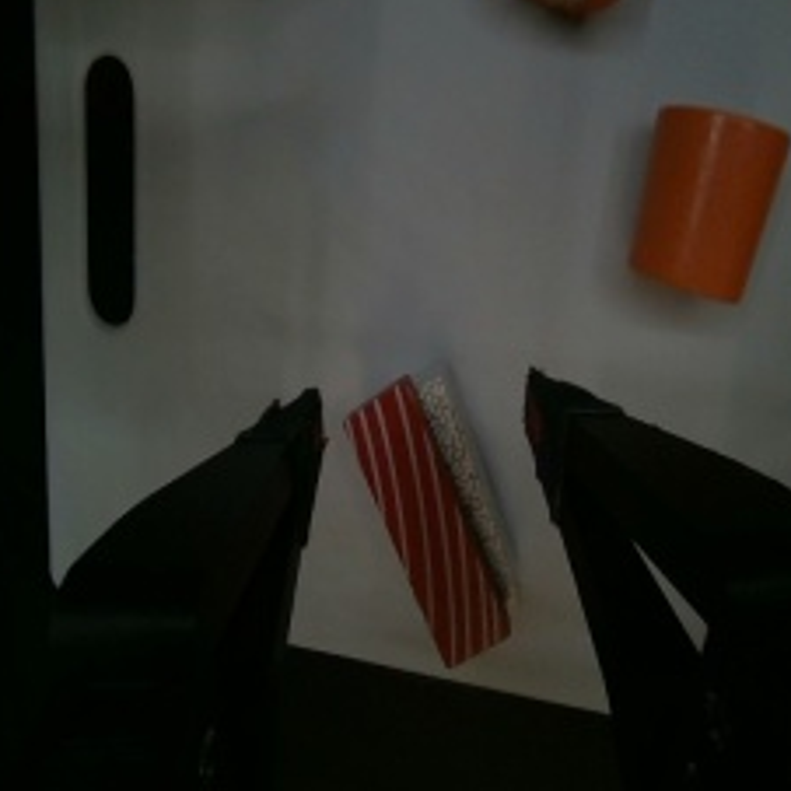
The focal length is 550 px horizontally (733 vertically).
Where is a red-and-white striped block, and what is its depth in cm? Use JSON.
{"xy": [411, 488], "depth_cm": 19.7}
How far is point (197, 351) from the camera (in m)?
0.23
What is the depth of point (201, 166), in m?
0.22
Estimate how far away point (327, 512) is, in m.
0.23
